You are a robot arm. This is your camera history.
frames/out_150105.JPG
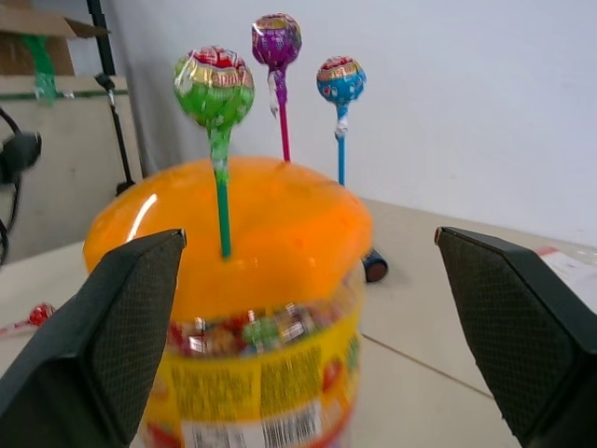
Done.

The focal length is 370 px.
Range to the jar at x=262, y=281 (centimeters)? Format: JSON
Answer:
{"value_cm": 15.0}
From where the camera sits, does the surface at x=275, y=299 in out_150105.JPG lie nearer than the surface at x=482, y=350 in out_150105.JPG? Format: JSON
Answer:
{"value": false}
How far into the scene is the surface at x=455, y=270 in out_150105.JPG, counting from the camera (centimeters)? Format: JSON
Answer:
{"value_cm": 9.3}
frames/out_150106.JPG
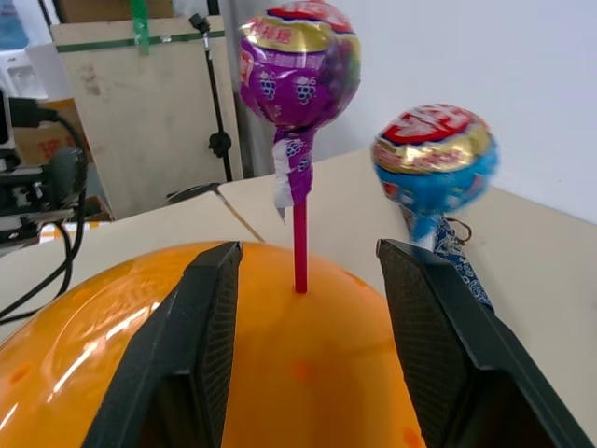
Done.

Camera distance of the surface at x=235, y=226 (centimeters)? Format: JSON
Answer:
{"value_cm": 52.3}
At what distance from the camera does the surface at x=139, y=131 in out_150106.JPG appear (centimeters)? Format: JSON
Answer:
{"value_cm": 92.6}
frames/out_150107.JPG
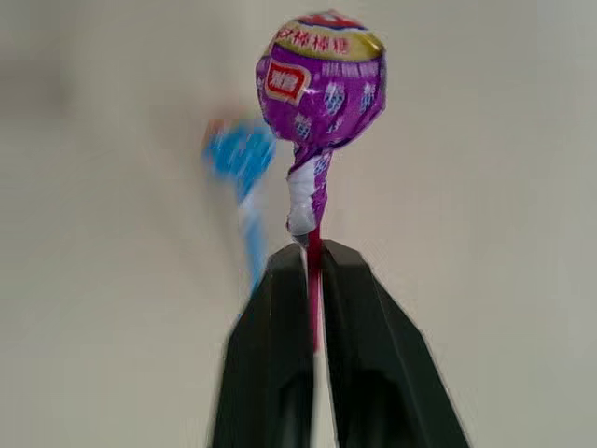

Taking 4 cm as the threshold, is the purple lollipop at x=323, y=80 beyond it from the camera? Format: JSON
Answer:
{"value": true}
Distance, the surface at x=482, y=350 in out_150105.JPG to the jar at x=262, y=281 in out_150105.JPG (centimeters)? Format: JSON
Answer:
{"value_cm": 8.8}
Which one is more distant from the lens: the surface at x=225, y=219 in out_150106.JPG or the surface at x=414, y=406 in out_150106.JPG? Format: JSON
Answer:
{"value": "surface at x=225, y=219 in out_150106.JPG"}
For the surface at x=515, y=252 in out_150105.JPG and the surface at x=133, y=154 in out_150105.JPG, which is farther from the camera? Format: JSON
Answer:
{"value": "surface at x=133, y=154 in out_150105.JPG"}
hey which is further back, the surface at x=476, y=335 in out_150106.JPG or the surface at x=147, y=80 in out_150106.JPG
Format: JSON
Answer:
{"value": "surface at x=147, y=80 in out_150106.JPG"}
